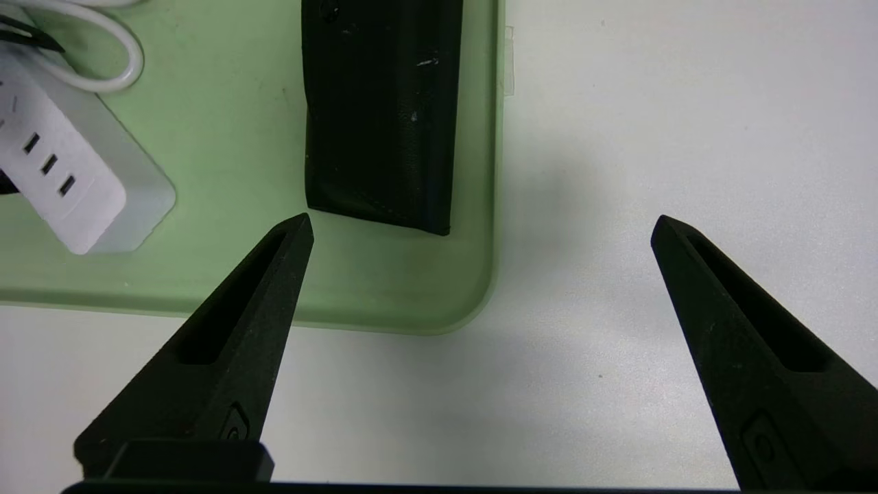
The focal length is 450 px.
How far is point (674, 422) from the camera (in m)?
0.201
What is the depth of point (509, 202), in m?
0.207
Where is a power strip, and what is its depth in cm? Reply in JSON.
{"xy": [96, 187], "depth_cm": 21.1}
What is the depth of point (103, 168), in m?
0.211
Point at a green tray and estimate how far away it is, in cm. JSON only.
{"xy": [211, 108], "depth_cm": 23.0}
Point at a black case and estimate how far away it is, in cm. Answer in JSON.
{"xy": [379, 43], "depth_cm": 17.0}
